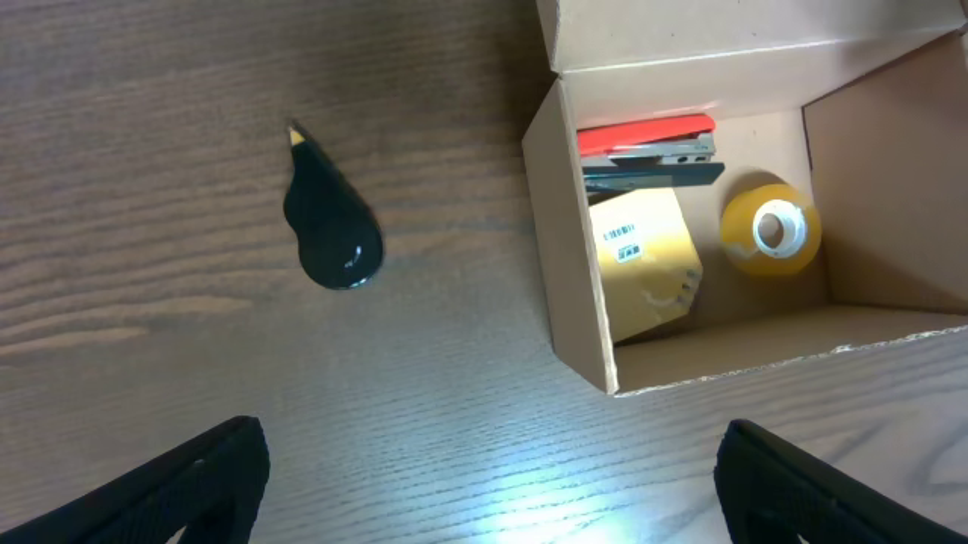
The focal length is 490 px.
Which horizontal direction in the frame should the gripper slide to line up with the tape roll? Right.
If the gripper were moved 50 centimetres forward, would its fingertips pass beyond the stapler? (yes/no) Yes.
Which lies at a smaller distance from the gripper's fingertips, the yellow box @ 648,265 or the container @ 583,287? The container.
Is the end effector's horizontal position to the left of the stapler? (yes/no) Yes.
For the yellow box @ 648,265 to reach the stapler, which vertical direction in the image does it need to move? Up.
